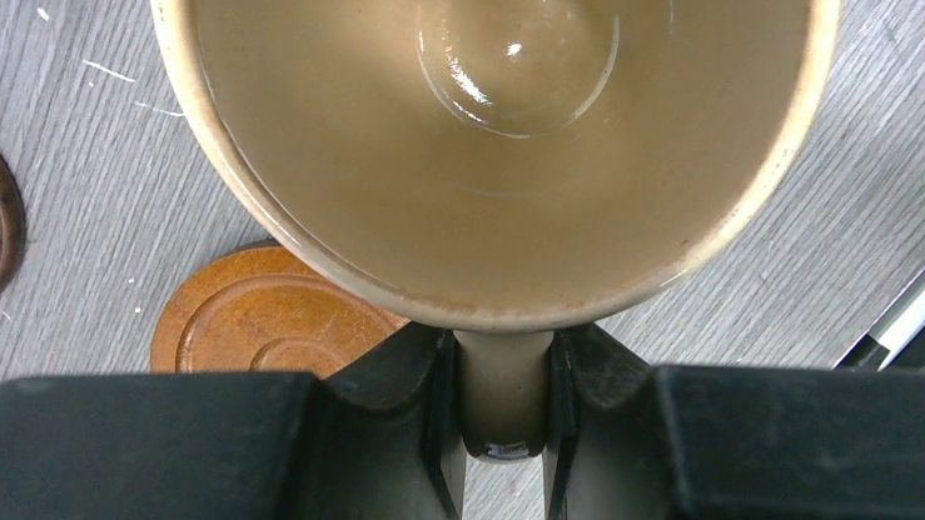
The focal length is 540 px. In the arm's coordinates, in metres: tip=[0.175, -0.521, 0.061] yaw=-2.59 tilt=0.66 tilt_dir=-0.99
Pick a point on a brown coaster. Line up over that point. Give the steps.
Brown coaster: at (263, 314)
Where the gripper would land: (502, 288)
Error right in the picture ≈ -0.084 m
Error up in the picture ≈ -0.022 m
Picture right, in the arm's axes = (cos(yaw), sin(yaw)) = (cos(-2.59), sin(-2.59)) = (-0.852, -0.524)
Picture up, in the arm's axes = (-sin(yaw), cos(yaw)) = (0.524, -0.852)
Move = error right * picture right + error up * picture up = -0.084 * (-0.852, -0.524) + (-0.022) * (0.524, -0.852) = (0.060, 0.063) m
Goal = tip + move = (0.175, -0.521) + (0.060, 0.063) = (0.235, -0.458) m
Length of the move = sqrt(0.060^2 + 0.063^2) = 0.087 m
Lined up already (within 0.02 m)? 0.087 >= 0.02, so no
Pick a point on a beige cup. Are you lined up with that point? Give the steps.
Beige cup: at (501, 108)
Where the gripper would land: (502, 288)
Error right in the picture ≈ 0.000 m
Error up in the picture ≈ 0.048 m
Picture right, in the arm's axes = (cos(yaw), sin(yaw)) = (cos(-2.59), sin(-2.59)) = (-0.852, -0.524)
Picture up, in the arm's axes = (-sin(yaw), cos(yaw)) = (0.524, -0.852)
Move = error right * picture right + error up * picture up = 0.000 * (-0.852, -0.524) + 0.048 * (0.524, -0.852) = (0.025, -0.041) m
Goal = tip + move = (0.175, -0.521) + (0.025, -0.041) = (0.200, -0.562) m
Length of the move = sqrt(0.025^2 + (-0.041)^2) = 0.048 m
Lined up (within 0.02 m)? 0.048 >= 0.02, so no
